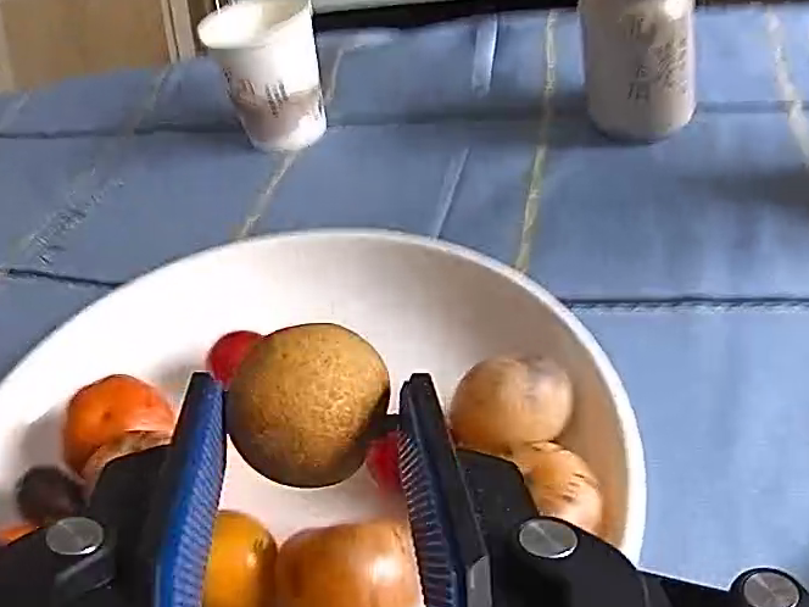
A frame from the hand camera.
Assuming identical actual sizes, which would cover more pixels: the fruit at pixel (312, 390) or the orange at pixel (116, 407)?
the fruit
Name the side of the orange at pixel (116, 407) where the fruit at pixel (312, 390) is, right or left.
right
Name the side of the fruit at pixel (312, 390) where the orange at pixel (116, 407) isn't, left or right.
right
